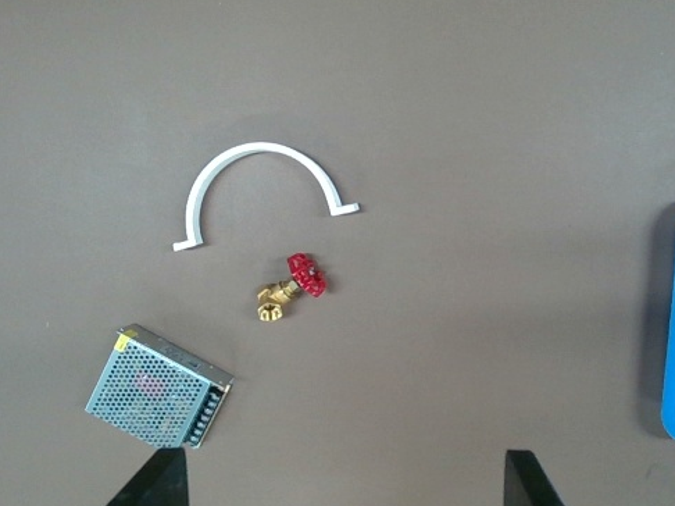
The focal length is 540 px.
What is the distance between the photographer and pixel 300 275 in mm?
552

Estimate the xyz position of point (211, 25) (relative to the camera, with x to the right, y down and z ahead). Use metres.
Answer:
(-0.130, -0.236, 0.581)

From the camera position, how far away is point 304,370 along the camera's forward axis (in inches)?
23.84

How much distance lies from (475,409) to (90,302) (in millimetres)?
449

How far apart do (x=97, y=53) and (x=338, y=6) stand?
0.259 m

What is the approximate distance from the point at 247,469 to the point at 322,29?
1.619ft

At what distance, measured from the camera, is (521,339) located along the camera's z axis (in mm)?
576

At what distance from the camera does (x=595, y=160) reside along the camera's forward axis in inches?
21.70

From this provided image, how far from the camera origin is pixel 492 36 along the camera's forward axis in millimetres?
551

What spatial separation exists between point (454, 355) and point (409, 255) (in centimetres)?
12.3

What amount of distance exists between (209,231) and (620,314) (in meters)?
0.459

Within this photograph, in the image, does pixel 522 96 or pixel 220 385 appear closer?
pixel 522 96

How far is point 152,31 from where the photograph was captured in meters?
0.588

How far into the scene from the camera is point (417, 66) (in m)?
0.562

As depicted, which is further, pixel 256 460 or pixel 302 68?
pixel 256 460

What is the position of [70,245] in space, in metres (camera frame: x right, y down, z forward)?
(-0.295, -0.008, 0.620)

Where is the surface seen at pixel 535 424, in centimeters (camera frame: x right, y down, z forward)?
(22.3, 19.4, 58.3)

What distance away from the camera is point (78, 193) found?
0.613 metres

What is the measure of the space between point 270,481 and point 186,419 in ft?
0.405

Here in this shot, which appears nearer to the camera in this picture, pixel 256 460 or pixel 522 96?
pixel 522 96

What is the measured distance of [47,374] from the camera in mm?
637
